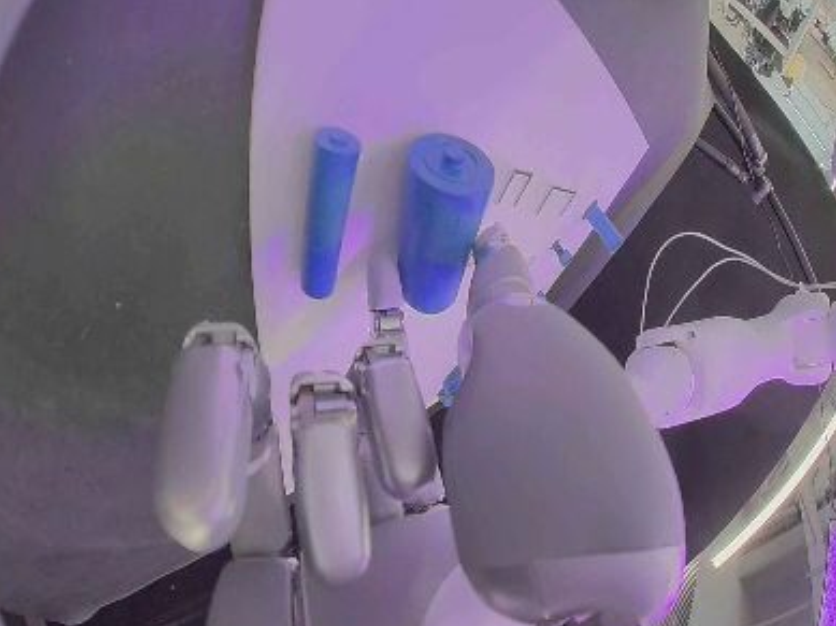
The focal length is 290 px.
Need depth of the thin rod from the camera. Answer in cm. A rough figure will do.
Approximately 8 centimetres.

